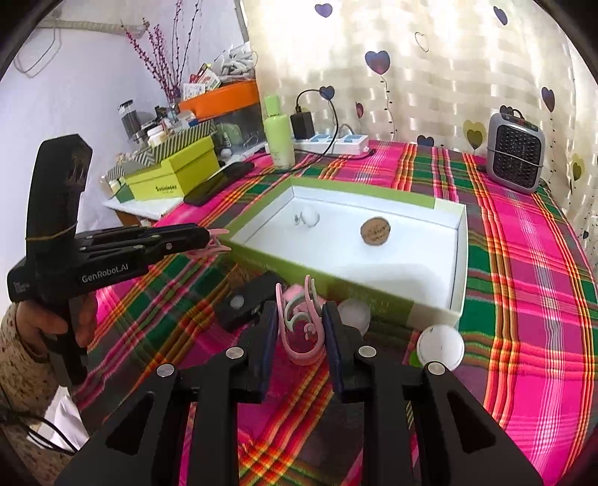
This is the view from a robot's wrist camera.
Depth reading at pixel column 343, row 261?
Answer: About 0.228 m.
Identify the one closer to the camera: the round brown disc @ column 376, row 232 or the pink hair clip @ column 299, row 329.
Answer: The pink hair clip is the nearer one.
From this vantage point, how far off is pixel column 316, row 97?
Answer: Maybe 0.550 m.
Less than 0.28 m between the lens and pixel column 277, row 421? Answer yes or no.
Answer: yes
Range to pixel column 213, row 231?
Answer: Estimated at 0.203 m.
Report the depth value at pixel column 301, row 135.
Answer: 0.502 m or so.
